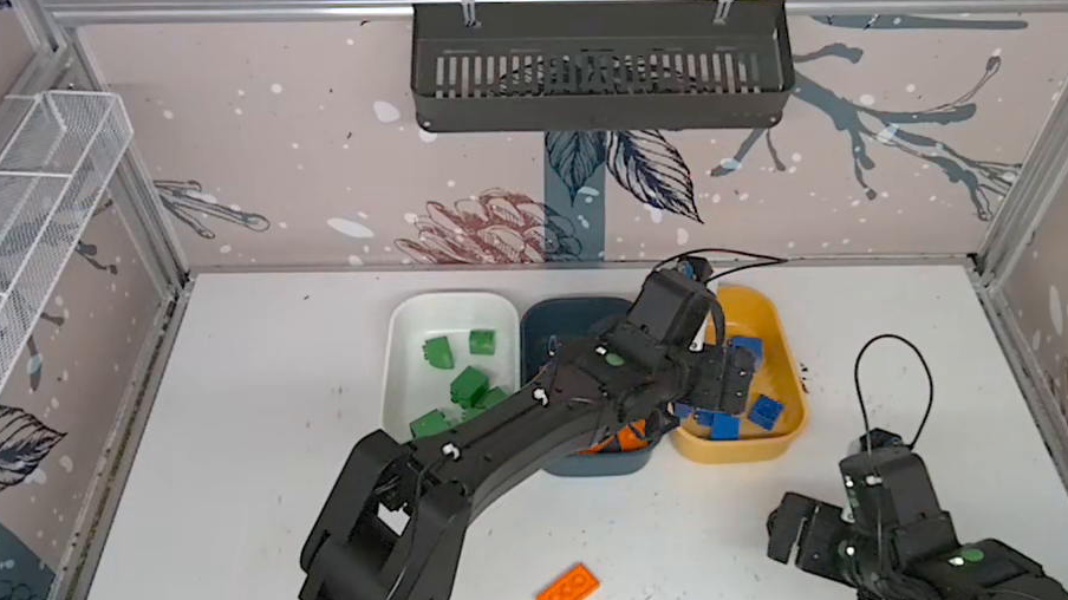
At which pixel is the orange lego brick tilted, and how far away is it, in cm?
(575, 585), 92.0 cm
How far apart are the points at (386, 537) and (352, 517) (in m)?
0.031
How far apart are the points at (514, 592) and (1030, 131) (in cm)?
87.6
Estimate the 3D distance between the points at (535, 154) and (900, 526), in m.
0.682
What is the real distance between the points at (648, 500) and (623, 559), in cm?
8.1
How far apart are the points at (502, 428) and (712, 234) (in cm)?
71.5
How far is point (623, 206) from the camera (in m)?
1.206
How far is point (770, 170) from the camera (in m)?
1.170
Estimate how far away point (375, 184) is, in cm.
118.0
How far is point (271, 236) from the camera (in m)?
1.232
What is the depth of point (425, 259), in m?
1.269
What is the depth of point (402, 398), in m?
1.096
